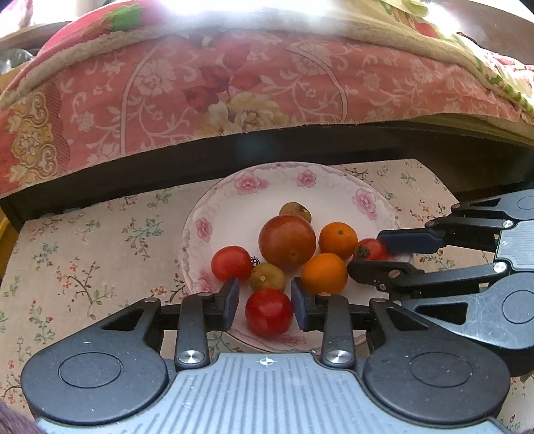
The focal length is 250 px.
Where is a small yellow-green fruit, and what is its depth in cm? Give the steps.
Position in the image: (267, 277)
Edge pixels: (249, 277), (284, 276)
Size in the image = √((284 − 249)² + (277 − 276)²) = 35 px
Real size ≈ 2.4 cm
Distance = focal length × real size / size in the image = 250 × 2.4 / 35 = 17.1 cm
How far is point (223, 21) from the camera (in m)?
0.182
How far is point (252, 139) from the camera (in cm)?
25.6
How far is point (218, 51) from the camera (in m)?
0.201
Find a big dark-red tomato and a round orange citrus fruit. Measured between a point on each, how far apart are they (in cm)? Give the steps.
Big dark-red tomato: pixel (287, 240), depth ≈ 17.0 cm
Round orange citrus fruit: pixel (324, 273), depth ≈ 16.2 cm
Offset across the image ≈ 3.2 cm
Depth offset = 17.0 − 16.2 = 0.8 cm
Total distance = √(offset across the image² + depth offset²) = √(3.2² + 0.8²) = 3.3 cm
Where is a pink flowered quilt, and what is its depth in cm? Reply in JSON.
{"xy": [200, 86], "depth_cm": 21.4}
